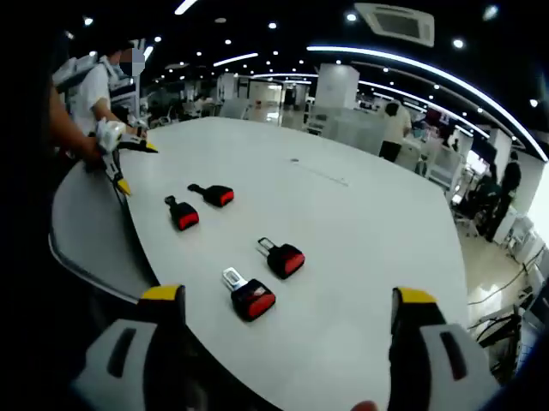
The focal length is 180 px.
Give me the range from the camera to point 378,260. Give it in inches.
12.5
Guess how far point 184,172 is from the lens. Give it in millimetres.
561
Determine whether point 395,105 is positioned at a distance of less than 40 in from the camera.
no
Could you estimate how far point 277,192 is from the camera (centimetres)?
49.4
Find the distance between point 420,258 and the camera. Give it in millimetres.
322
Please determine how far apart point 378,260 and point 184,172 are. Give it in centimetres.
62.7
